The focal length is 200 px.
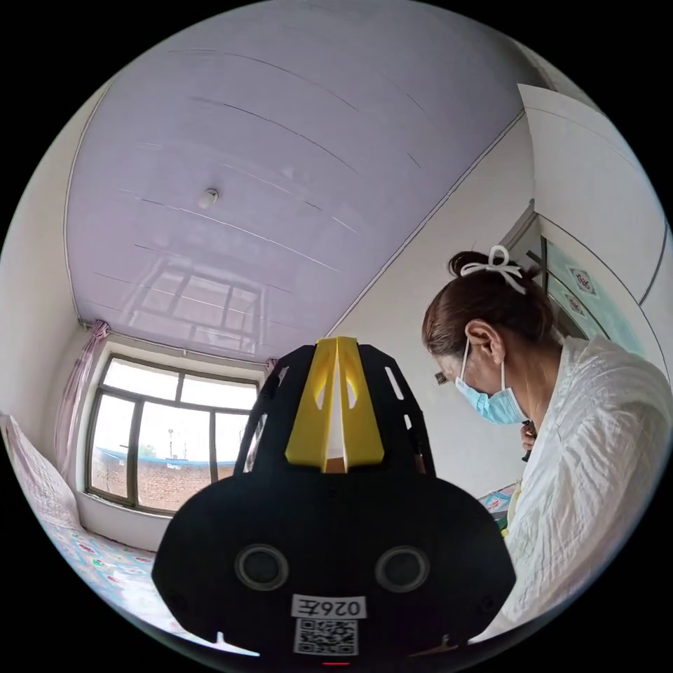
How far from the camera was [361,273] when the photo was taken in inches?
83.19

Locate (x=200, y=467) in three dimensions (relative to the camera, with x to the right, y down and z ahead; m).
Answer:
(-1.595, 1.406, 1.600)

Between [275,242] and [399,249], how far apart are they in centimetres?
130.2

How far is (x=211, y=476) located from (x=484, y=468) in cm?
267.1

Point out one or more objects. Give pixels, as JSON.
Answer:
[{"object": "pillow", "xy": [38, 477]}, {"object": "window", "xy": [151, 437]}, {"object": "white crinkled shirt", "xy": [589, 448]}]

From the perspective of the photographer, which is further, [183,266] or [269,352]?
[269,352]

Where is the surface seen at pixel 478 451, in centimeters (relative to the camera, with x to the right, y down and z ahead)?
(105.6, 84.0, 114.9)

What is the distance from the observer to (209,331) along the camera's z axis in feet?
6.863

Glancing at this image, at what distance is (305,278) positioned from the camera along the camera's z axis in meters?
1.971

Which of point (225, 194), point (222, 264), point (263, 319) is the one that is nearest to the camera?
point (225, 194)

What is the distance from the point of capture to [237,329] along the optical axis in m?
2.221

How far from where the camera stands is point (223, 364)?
247.0 centimetres

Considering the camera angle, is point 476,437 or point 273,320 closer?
point 476,437

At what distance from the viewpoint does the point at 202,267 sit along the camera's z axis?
1.495 m

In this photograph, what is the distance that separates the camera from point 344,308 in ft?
8.135

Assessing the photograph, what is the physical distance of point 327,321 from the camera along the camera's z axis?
8.451 ft

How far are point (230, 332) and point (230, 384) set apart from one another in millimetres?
821

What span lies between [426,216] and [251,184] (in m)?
1.686
